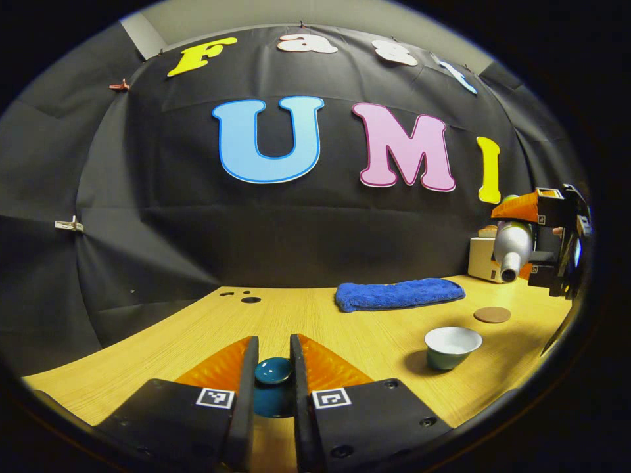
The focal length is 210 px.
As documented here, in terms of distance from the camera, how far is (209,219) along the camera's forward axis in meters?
0.568

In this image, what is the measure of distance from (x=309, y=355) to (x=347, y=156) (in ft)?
1.948

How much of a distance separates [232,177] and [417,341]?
62.6cm

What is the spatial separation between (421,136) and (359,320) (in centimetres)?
65.4

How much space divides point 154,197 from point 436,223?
92.8 cm

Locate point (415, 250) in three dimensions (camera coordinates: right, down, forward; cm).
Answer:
(34.2, 5.0, 65.7)

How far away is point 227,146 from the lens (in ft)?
1.684

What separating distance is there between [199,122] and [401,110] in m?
0.665

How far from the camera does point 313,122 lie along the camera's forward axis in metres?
0.543

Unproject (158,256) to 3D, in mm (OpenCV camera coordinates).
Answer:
(-493, 71, 531)

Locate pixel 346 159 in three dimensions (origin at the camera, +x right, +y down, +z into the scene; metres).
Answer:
(0.100, -0.255, 0.580)

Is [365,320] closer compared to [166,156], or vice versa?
[365,320]

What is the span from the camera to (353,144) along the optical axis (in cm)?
57.3

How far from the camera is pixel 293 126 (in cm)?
53.7

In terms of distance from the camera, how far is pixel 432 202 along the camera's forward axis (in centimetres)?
62.7

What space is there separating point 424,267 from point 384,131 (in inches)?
20.73

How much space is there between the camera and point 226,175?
54.1 centimetres

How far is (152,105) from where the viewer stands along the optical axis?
0.426 meters

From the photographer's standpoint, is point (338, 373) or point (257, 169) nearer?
point (338, 373)

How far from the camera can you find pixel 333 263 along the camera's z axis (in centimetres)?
64.5

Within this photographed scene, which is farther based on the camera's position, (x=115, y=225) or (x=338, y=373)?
(x=115, y=225)

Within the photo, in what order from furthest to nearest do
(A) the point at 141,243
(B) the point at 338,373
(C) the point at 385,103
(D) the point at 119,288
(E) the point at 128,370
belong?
(C) the point at 385,103, (A) the point at 141,243, (D) the point at 119,288, (E) the point at 128,370, (B) the point at 338,373

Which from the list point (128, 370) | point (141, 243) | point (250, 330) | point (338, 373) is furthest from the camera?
point (141, 243)
